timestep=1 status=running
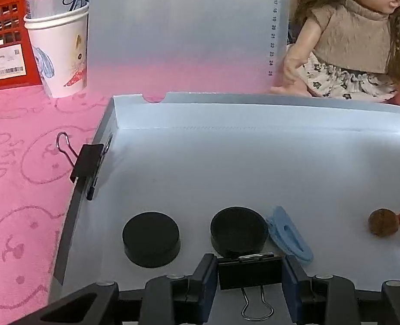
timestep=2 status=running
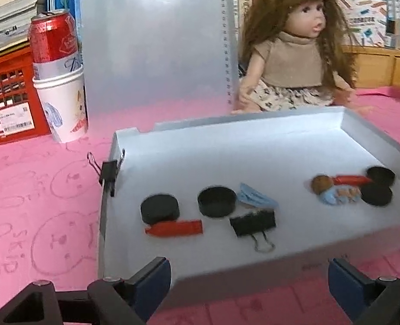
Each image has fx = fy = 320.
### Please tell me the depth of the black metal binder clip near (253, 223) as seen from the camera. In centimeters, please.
~24.9 centimetres

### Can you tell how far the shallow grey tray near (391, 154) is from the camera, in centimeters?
~31.5 centimetres

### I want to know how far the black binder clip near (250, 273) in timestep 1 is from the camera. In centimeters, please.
~15.1 centimetres

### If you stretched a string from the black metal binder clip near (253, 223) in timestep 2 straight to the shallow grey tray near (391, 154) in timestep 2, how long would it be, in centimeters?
~19.2 centimetres

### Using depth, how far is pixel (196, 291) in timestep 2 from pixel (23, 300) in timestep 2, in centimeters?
~12.6 centimetres

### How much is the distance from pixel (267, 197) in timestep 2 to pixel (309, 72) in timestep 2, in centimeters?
~26.6 centimetres

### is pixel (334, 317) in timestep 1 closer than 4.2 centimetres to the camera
no

